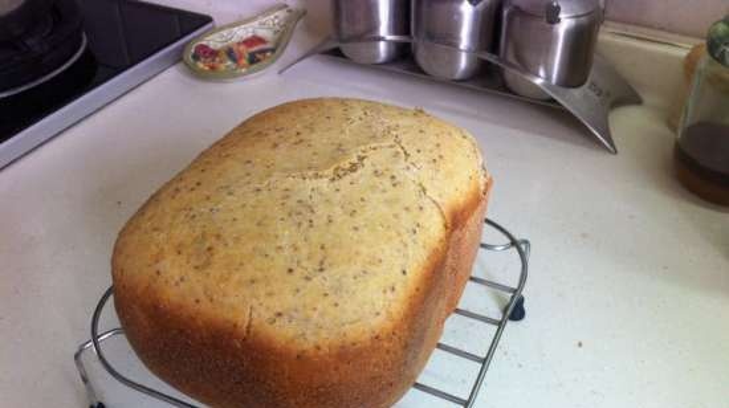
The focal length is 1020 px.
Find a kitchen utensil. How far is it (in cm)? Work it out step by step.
Pixel: (243, 45)
Edges: (190, 68), (304, 13)
Span in pixels = sqrt((304 - 190)**2 + (68 - 13)**2) = 127 px
Physical span ~ 19.0 cm
Depth = focal length * physical span / span in pixels = 1020 * 19.0 / 127 = 152.6 cm
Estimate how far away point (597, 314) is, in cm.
114.1
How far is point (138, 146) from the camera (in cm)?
137.7
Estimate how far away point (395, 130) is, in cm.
108.1
